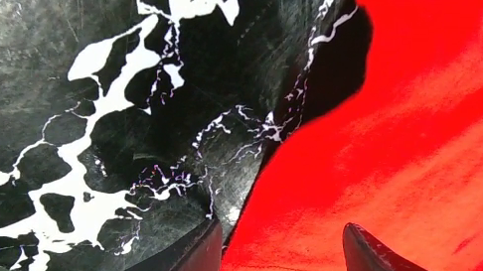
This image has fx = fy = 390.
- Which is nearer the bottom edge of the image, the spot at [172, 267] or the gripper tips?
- The spot at [172, 267].
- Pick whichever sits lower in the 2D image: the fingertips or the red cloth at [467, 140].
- The fingertips.
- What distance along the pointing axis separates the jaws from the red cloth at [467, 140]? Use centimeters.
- 4.2 cm.
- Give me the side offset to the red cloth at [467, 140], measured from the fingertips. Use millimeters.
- Right: 80 mm.
